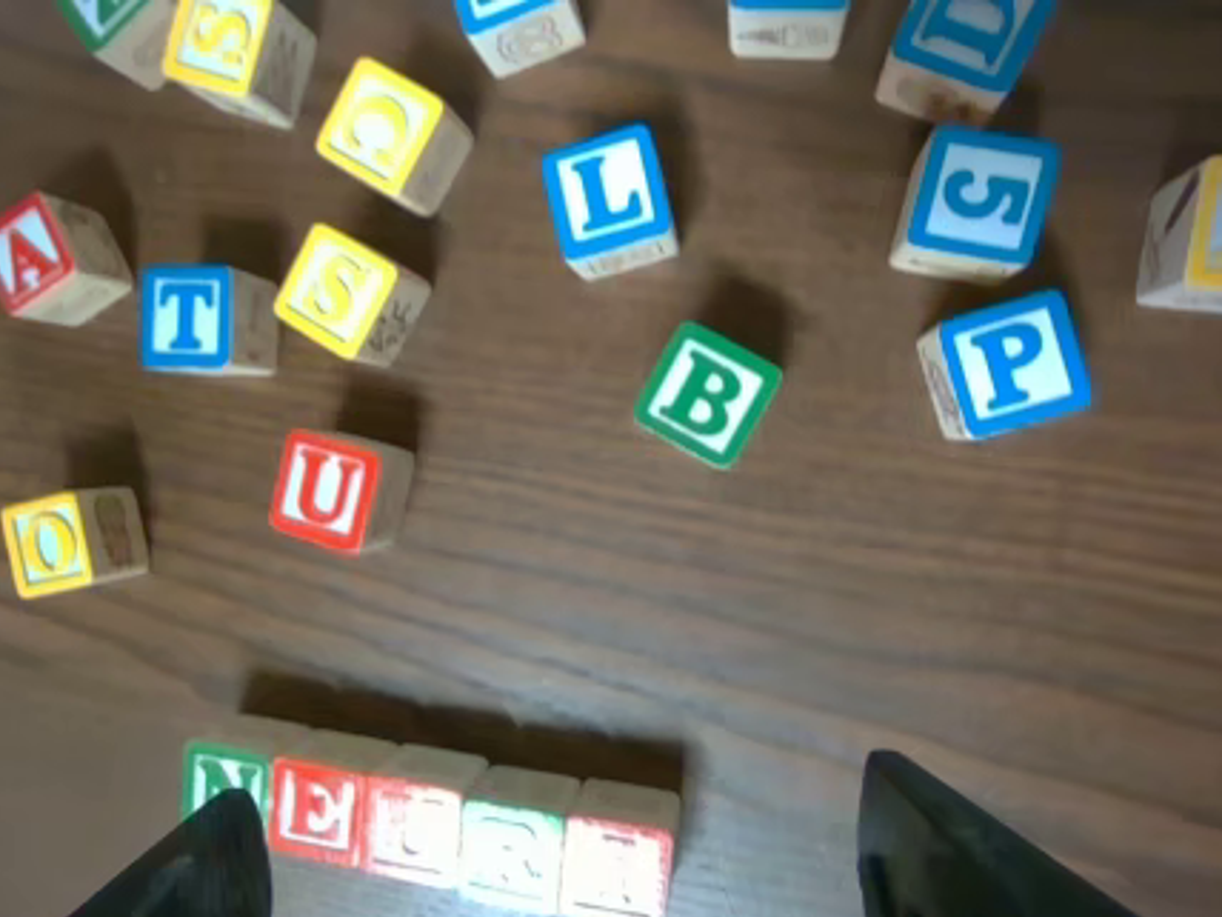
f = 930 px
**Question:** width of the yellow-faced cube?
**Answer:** About 4.0 centimetres, judging by the image.

